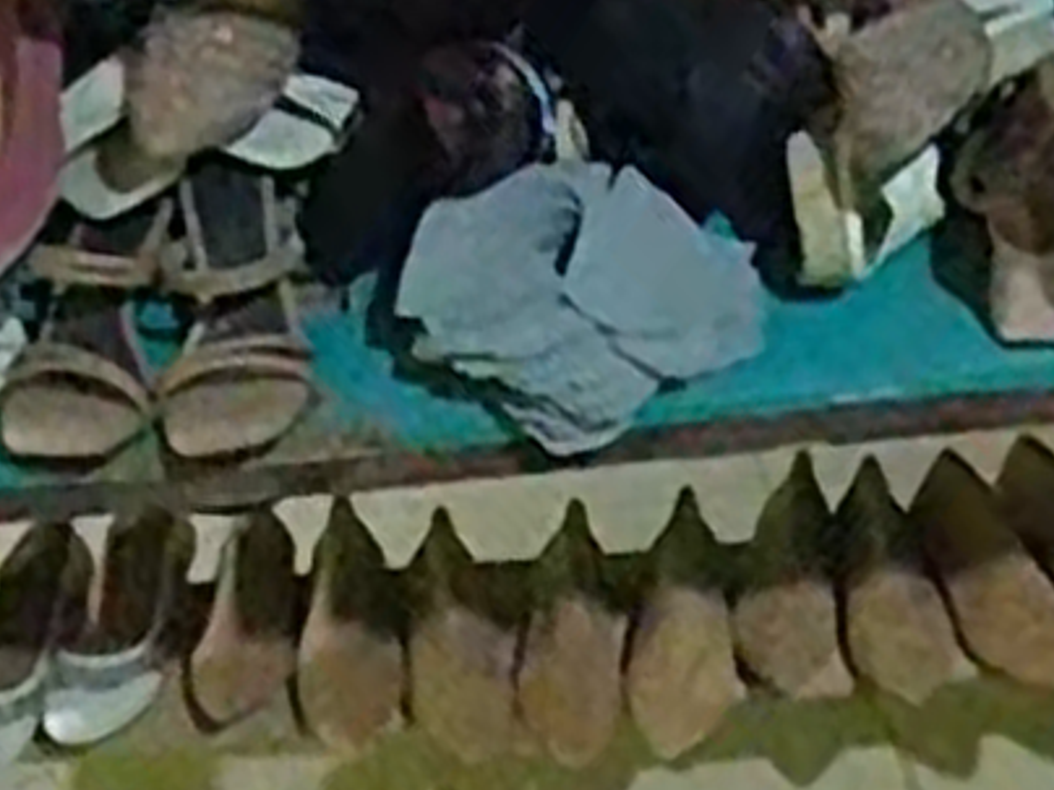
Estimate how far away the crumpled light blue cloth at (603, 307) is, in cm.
115.0
